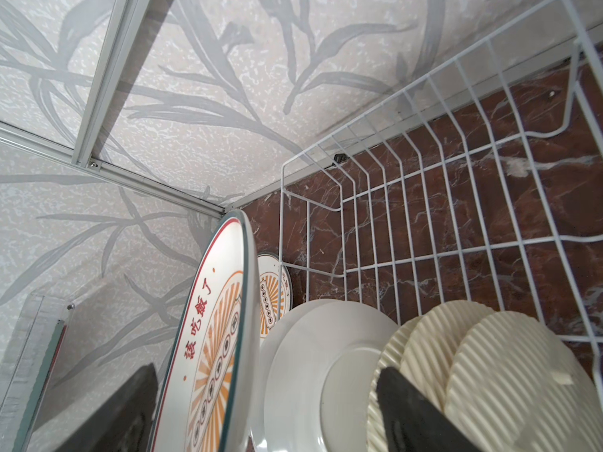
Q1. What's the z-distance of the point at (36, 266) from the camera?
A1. Around 0.518 m.

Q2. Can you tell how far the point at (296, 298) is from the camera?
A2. Around 0.511 m.

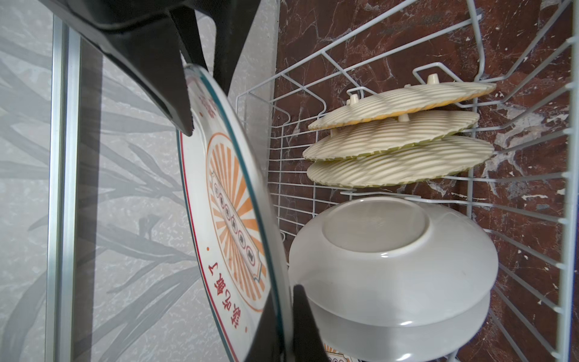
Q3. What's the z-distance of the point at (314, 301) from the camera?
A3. Around 0.180 m.

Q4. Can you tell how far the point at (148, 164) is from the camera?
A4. Around 0.422 m.

